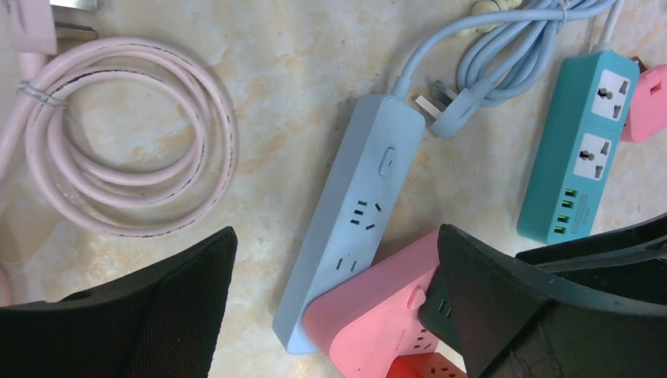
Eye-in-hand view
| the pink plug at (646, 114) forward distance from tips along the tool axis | 0.164 m |
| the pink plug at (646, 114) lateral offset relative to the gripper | right: 0.275 m |
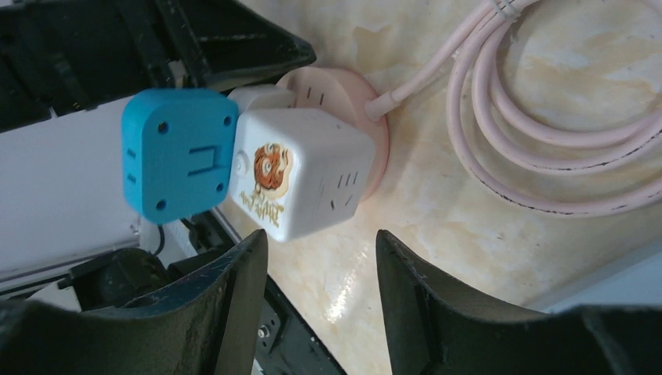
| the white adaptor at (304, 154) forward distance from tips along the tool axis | 0.026 m |
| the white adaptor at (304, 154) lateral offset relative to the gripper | left: 0.007 m |
